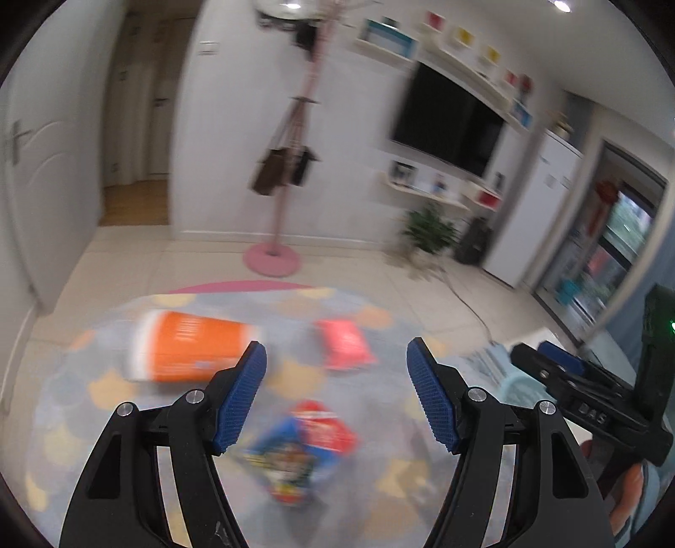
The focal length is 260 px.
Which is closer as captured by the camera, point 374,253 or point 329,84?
point 329,84

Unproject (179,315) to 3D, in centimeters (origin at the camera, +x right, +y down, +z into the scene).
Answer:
(-15.6, 3.5, 22.0)

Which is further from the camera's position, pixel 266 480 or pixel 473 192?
pixel 473 192

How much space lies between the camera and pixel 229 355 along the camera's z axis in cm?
20.3

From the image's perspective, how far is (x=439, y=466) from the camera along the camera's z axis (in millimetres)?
208

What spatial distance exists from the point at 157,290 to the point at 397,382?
4.531 feet

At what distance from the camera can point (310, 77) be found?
100.7 cm

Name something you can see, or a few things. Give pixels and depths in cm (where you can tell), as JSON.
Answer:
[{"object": "red packet", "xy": [346, 350], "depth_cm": 27.7}, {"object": "orange cup", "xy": [190, 352], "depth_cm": 18.9}, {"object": "round grey rug", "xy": [85, 422]}]

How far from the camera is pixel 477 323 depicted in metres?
1.73

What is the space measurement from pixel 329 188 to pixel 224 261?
33.10 inches

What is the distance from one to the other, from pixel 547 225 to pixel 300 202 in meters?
2.36

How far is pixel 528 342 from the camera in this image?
1006 mm

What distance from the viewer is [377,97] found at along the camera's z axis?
4.454 ft

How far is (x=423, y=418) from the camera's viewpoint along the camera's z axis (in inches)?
9.97

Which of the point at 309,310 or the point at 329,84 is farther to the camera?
the point at 329,84

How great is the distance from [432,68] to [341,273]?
1584 mm

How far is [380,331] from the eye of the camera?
0.34 metres

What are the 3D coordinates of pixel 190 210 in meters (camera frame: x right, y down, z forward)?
(-0.964, -0.452, 1.461)
